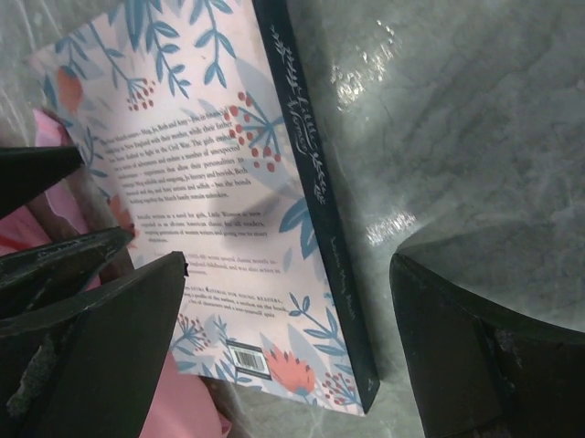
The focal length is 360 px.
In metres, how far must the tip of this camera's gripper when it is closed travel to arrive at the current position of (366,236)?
0.035

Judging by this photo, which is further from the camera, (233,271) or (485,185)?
(233,271)

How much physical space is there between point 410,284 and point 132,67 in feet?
0.443

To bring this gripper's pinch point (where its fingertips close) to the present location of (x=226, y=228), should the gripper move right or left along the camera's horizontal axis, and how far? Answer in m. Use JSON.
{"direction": "left", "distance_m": 0.027}

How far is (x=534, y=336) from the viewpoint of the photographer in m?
0.066

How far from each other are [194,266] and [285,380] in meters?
0.077

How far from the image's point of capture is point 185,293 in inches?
7.89

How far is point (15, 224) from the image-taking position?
279mm

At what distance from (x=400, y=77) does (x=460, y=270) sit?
0.075m

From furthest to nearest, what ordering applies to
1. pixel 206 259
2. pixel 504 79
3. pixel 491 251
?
pixel 206 259, pixel 491 251, pixel 504 79

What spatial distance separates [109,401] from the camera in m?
0.091

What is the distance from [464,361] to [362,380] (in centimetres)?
9.9

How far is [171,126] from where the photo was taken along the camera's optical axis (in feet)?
0.485

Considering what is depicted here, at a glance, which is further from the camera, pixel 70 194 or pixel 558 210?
pixel 70 194

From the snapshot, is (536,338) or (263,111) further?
(263,111)

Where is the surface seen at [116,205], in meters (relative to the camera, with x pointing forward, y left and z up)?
(0.194, 0.099, 0.006)

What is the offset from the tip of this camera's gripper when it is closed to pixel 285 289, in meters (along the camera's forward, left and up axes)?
(0.009, 0.001, -0.013)

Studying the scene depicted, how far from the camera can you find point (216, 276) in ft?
0.590

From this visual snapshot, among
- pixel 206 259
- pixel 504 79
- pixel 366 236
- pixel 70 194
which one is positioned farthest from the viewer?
pixel 70 194

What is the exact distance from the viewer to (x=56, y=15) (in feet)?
0.618

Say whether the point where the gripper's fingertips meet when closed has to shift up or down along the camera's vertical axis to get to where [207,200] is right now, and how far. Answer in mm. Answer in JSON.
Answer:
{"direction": "up", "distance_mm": 26}

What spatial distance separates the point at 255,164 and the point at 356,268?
0.067m

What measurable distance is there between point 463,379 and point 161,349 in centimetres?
9.6

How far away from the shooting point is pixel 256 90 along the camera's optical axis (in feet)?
0.397

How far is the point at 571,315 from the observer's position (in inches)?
4.89

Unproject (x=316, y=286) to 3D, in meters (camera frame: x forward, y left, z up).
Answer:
(0.148, -0.007, -0.029)

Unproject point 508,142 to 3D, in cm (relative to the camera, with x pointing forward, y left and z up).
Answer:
(11.1, -6.5, 2.3)
